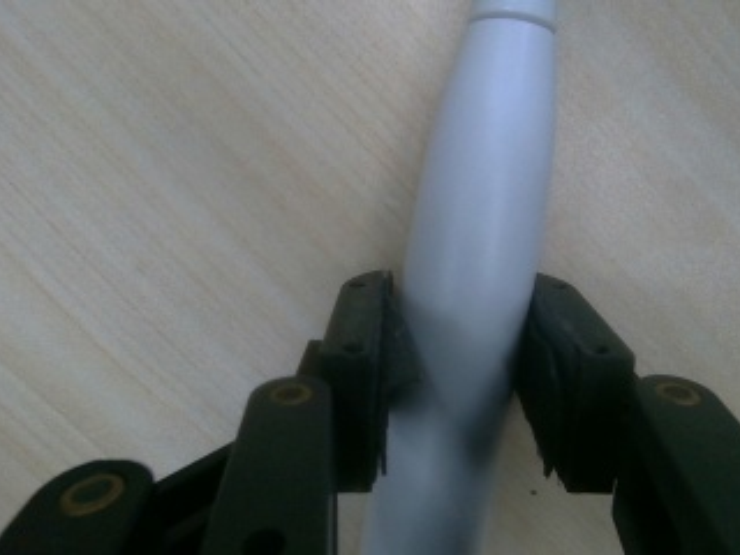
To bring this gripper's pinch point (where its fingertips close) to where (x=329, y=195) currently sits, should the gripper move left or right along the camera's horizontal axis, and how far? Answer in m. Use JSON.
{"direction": "left", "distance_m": 0.026}

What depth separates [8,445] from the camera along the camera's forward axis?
13.2cm

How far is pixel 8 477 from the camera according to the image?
0.437 ft

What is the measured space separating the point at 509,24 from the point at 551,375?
0.189ft

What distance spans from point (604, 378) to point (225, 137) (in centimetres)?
9.1

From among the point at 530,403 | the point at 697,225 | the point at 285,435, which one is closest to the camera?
the point at 285,435

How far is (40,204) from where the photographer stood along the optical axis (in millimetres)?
121

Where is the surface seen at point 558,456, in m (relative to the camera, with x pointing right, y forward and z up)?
(0.029, 0.074, -0.027)

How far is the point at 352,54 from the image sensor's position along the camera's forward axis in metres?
0.11

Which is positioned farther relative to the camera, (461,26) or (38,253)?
(38,253)

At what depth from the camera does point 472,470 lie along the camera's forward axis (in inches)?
3.44

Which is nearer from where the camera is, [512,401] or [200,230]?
[512,401]

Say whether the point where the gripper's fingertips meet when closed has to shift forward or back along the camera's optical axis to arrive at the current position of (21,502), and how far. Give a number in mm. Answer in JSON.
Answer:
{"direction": "forward", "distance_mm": 23}

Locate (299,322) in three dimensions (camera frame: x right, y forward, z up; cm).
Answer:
(-1.6, 11.9, -1.0)

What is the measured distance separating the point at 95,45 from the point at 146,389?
0.08 meters

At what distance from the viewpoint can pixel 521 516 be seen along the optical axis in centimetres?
12.0

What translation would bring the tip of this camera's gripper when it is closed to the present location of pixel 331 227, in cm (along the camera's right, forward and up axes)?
(-2.5, 0.3, 1.8)

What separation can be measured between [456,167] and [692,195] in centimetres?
6.0

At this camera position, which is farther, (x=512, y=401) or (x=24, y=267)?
(x=24, y=267)

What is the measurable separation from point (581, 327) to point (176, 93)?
0.10 m

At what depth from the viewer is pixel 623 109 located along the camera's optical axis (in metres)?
0.10

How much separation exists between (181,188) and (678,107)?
0.11m

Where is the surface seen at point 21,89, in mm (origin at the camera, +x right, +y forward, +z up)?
(-77, 117, 42)

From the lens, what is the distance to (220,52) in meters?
0.11

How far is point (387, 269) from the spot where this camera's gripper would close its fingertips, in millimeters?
16

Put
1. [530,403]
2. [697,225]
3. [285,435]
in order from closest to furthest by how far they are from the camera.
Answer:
[285,435] → [530,403] → [697,225]

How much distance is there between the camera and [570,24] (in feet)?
0.34
